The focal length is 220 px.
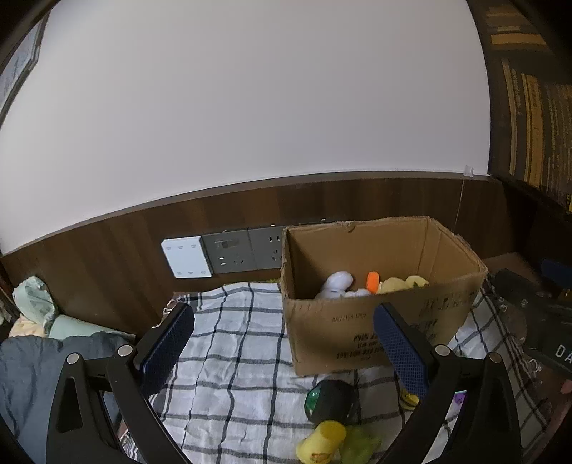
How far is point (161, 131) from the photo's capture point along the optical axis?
314mm

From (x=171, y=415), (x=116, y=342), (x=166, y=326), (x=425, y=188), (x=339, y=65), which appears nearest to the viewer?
(x=166, y=326)

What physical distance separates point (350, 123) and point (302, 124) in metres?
0.080

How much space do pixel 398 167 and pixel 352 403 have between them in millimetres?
373

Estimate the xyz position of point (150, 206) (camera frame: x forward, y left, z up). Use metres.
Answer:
(0.353, 0.246, 0.066)

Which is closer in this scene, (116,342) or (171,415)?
(171,415)

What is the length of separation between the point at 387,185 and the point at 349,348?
0.830 feet

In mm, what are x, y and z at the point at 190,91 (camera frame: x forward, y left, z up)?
(281, 156, 253)

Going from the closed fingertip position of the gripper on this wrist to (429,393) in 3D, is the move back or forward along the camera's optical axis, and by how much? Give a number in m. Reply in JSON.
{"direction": "back", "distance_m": 0.089}

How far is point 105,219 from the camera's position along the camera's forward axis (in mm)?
362

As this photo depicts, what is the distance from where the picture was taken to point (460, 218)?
339mm

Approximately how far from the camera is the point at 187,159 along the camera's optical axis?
343mm

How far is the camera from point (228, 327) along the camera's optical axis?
338 millimetres

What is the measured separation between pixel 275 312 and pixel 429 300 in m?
0.252

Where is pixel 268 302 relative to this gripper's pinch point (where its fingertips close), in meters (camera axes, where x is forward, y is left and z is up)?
(0.248, 0.025, -0.072)

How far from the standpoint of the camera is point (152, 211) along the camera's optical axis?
0.352 meters

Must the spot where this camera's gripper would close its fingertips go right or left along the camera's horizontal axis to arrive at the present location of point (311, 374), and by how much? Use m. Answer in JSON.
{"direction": "right", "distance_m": 0.038}

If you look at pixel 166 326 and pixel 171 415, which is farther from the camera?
pixel 171 415

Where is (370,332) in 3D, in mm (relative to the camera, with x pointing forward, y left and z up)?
(198, -90, -92)

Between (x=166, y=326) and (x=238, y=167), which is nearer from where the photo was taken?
(x=166, y=326)

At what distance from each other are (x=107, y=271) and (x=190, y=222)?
32.8 cm

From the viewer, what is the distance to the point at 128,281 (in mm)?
448

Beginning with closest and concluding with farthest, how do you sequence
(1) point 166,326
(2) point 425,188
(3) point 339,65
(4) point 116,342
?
(1) point 166,326, (3) point 339,65, (2) point 425,188, (4) point 116,342

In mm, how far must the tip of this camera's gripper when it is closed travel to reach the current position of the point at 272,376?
192

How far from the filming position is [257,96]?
0.291 metres

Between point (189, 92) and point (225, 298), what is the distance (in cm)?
38.0

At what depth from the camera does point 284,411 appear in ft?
0.693
